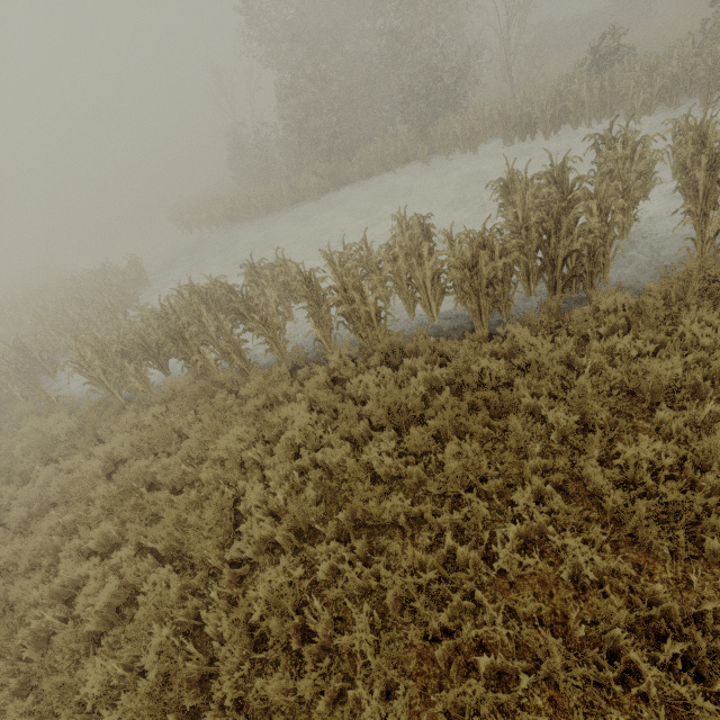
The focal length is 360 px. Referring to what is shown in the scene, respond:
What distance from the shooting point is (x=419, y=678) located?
11.0 feet

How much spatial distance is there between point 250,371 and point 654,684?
7.37m

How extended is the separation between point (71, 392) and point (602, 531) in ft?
49.6

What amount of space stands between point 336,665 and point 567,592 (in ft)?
7.88

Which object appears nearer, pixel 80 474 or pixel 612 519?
pixel 612 519

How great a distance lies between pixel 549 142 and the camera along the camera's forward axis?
1553 cm

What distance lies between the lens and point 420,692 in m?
3.28

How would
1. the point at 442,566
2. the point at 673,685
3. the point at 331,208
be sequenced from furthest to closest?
the point at 331,208
the point at 442,566
the point at 673,685

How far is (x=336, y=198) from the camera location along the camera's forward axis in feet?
72.1

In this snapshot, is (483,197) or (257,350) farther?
(483,197)

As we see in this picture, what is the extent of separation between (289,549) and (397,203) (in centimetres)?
1575

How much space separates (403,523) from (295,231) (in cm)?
1807

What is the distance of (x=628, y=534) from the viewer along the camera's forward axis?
365 centimetres

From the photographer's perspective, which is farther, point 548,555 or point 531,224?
point 531,224

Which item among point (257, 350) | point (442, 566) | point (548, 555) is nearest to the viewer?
point (548, 555)

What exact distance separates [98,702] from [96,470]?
4268 mm

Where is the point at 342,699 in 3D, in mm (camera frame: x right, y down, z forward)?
(-166, 3237, 3436)

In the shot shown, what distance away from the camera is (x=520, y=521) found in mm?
4102

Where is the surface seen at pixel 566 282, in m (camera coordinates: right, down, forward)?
(3.75, -1.40, 6.54)

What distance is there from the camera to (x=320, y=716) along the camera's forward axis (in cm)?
339

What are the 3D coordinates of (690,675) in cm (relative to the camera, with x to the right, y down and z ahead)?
(258, 246, 281)

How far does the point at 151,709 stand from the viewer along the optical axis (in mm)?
3461

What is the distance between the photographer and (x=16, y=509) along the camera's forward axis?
702 cm
